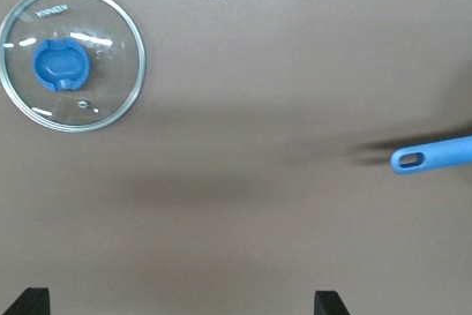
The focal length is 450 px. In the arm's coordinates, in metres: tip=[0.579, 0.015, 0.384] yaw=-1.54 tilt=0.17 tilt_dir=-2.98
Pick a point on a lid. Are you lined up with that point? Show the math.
Lid: at (68, 46)
Spot straight below the gripper: (196, 99)
Error right in the picture ≈ -0.133 m
Error up in the picture ≈ 0.069 m
Picture right, in the arm's axes = (cos(yaw), sin(yaw)) = (cos(-1.54), sin(-1.54)) = (0.031, -1.000)
Picture up, in the arm's axes = (-sin(yaw), cos(yaw)) = (1.000, 0.031)
Move = error right × picture right + error up × picture up = -0.133 × (0.031, -1.000) + 0.069 × (1.000, 0.031) = (0.065, 0.135) m
Target = tip + move = (0.579, 0.015) + (0.065, 0.135) = (0.644, 0.150) m
Length of the move = √(0.065² + 0.135²) = 0.150 m
Lined up (within 0.02 m)? 0.150 ≥ 0.02, so no
